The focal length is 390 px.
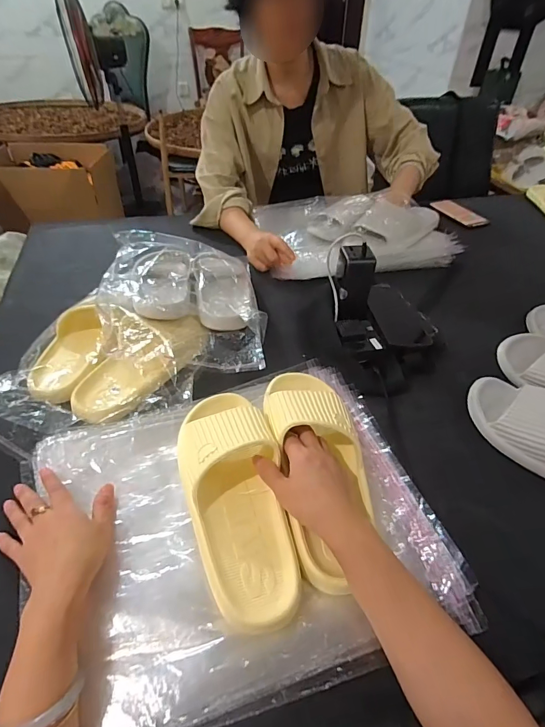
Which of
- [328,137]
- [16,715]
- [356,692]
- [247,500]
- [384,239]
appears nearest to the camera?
[16,715]

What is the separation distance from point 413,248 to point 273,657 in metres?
0.77

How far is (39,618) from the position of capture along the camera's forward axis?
12.67 inches

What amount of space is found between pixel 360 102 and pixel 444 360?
80.9 cm

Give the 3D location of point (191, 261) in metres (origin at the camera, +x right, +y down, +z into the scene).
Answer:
(-0.144, -0.182, 0.701)

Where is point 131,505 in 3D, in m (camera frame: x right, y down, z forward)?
(-0.157, 0.158, 0.436)

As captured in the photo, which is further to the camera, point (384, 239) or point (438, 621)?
point (384, 239)

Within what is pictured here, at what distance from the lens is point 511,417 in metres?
0.51

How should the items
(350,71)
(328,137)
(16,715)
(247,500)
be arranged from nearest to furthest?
(16,715) → (247,500) → (350,71) → (328,137)

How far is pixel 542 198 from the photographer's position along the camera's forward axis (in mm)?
1118

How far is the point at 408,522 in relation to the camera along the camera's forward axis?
412 mm

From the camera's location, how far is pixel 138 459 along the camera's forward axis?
0.47m

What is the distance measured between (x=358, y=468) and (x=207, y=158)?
3.088 ft

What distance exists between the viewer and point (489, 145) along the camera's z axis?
5.515ft

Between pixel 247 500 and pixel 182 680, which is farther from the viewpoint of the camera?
pixel 247 500

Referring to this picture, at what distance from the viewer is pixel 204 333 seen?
60.9 centimetres

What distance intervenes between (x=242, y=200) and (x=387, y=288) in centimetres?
43.8

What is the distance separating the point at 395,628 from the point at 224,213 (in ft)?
2.80

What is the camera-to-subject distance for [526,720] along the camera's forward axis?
0.977 feet

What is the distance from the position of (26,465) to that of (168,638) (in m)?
0.26

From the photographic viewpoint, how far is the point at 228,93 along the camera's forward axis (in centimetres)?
100.6

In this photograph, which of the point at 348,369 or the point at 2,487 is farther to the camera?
the point at 348,369

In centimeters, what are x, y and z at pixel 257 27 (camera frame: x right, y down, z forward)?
(-3.5, -77.7, 90.6)
